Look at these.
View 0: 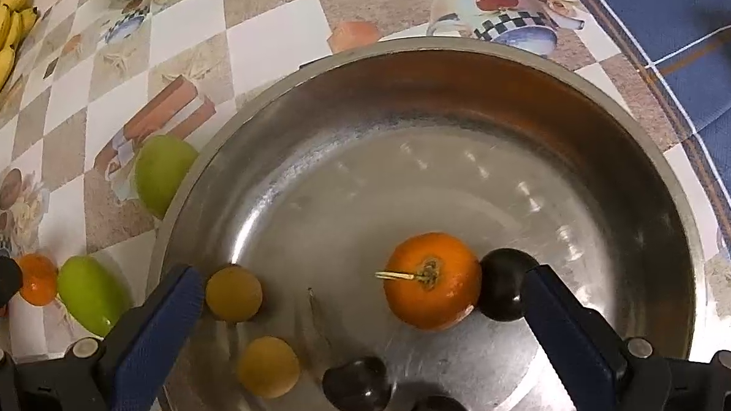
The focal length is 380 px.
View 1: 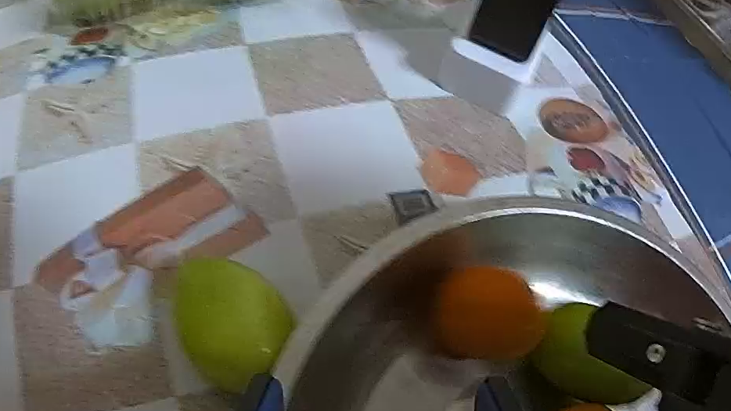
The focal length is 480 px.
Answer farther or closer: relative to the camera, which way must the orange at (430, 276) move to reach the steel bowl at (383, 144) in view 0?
farther
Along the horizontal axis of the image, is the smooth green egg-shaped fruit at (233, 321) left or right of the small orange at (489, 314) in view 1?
left
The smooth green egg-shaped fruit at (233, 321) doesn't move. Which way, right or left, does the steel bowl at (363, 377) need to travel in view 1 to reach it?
left
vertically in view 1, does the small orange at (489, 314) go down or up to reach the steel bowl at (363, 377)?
down
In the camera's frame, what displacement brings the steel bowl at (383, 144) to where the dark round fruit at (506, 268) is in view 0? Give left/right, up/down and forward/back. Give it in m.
0.042 m to the right, 0.047 m down and 0.051 m back
